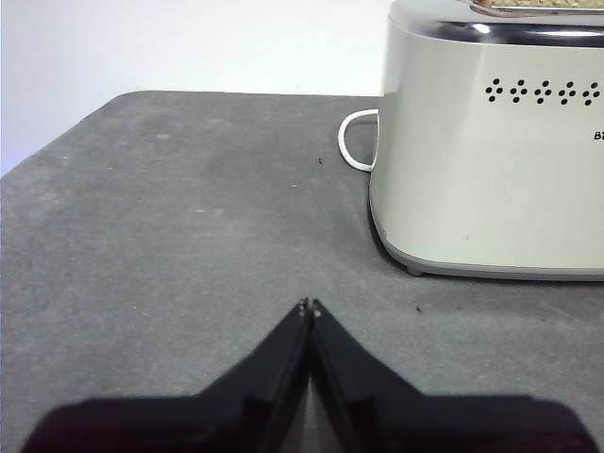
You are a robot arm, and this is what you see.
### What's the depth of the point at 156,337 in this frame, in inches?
About 10.6 inches.

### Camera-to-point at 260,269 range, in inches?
12.9 inches from the camera.

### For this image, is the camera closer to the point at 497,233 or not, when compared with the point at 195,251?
yes

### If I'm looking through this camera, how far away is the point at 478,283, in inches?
Looks like 12.5 inches.

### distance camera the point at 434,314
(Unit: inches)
I'd estimate 11.4 inches.

